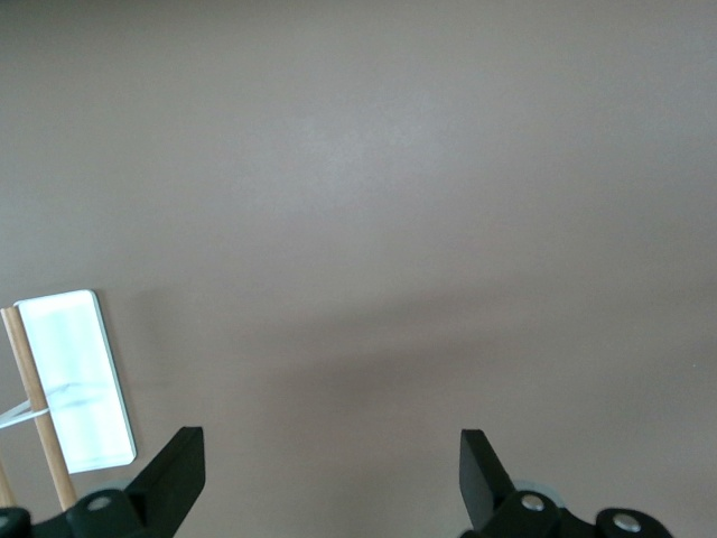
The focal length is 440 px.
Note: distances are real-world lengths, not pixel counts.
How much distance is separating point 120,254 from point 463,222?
43.4 centimetres

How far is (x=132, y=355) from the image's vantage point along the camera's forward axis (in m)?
0.569

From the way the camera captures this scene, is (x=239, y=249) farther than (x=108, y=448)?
No

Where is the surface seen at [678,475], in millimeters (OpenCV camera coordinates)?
(424, 271, 578)

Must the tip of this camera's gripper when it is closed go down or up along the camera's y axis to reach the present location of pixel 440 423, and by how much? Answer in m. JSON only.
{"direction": "down", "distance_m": 0.135}

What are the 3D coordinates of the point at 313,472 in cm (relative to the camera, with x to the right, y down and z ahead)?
(-6.6, 27.0, 58.7)

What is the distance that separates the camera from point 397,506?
592 millimetres

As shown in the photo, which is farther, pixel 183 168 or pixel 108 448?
pixel 108 448

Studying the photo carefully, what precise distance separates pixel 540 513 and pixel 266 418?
0.525 m

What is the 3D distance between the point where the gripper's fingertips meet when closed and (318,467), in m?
0.470

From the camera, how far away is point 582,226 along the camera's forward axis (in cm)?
53.4

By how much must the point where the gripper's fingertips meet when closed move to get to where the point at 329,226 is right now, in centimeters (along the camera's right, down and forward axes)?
(-2.9, -12.0, 37.5)

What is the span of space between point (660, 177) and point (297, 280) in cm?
46.3

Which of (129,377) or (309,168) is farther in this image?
(129,377)

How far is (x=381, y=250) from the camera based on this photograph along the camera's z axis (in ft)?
1.780

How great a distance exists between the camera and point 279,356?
0.565 meters

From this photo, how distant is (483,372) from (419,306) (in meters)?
0.122

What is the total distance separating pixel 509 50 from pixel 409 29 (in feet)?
0.392

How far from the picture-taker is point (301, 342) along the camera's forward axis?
56.1 centimetres

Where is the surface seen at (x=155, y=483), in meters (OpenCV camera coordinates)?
(-0.055, 0.056, 0.114)

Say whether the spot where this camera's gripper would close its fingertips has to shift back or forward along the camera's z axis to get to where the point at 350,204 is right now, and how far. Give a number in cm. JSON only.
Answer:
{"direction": "forward", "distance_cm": 37.1}

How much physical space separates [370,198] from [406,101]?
4.82 inches

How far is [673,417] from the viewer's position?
0.567 m

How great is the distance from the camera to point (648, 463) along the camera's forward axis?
57.6cm

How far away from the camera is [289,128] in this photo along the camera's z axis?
523 mm
